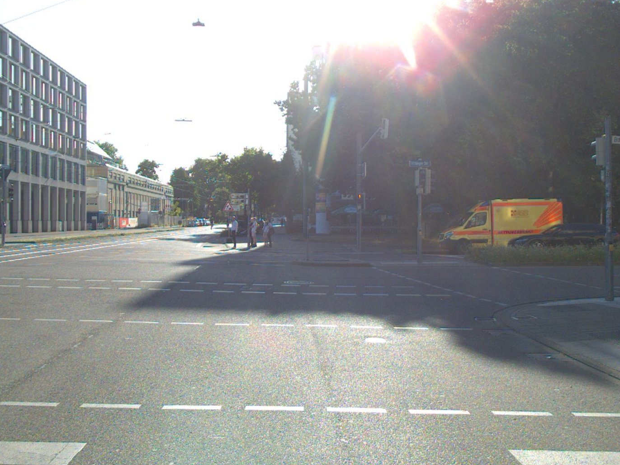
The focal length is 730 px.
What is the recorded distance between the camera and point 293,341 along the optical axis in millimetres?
9810

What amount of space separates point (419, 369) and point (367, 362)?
0.71 meters

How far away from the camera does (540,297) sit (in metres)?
16.0

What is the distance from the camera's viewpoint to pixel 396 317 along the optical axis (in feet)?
40.9

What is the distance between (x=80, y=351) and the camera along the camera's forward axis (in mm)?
8603

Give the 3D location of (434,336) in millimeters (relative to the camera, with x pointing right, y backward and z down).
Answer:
(1788, -10485, 1415)

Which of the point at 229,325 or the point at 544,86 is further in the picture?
the point at 544,86

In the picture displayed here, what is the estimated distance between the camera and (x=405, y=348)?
371 inches

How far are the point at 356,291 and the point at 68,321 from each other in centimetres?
747

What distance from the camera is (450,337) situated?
10.4 m

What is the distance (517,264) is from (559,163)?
826 inches

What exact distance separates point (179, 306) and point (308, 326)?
3.34 metres

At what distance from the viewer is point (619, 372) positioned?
8093 millimetres

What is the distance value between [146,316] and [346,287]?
6945mm

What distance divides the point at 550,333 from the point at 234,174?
66.9 meters

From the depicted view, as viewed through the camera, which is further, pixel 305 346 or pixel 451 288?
pixel 451 288

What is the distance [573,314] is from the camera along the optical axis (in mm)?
12380

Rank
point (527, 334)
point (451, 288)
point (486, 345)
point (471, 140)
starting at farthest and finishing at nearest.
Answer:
point (471, 140) > point (451, 288) > point (527, 334) > point (486, 345)

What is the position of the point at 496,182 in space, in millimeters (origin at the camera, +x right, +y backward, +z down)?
(11242, -44079, -2880)

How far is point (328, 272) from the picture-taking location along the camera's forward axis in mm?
21902

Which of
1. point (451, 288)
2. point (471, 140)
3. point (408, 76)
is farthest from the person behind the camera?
point (408, 76)

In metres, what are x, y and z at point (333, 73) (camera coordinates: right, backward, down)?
(1.60, -48.36, -10.07)

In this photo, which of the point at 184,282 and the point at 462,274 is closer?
the point at 184,282
